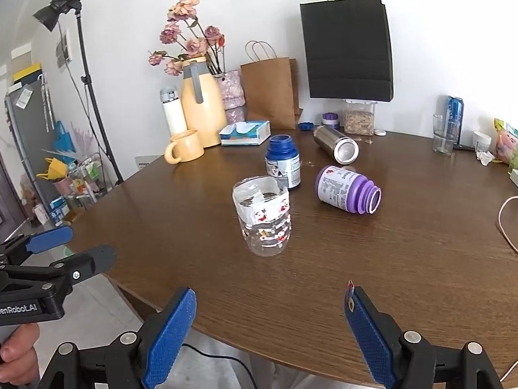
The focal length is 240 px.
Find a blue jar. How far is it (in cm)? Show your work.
Position in the image: (281, 155)
Opposite edges: (265, 162), (299, 161)
Size in pixels = sqrt((299 - 265)^2 + (162 - 161)^2) = 34 px
Actual size ≈ 6.2 cm
Distance = focal length * actual size / size in pixels = 240 * 6.2 / 34 = 43.8 cm
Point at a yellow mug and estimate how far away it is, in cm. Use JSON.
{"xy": [186, 144], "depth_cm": 64.2}
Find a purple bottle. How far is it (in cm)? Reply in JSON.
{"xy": [342, 189], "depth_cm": 34.8}
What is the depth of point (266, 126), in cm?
72.0
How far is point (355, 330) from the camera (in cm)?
9.5
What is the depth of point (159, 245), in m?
0.374
